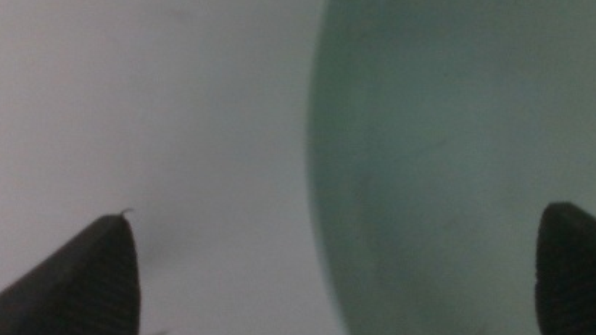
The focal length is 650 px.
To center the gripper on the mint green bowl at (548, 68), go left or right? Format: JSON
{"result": "right"}
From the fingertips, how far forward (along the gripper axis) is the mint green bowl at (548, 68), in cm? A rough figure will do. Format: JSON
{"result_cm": 4}
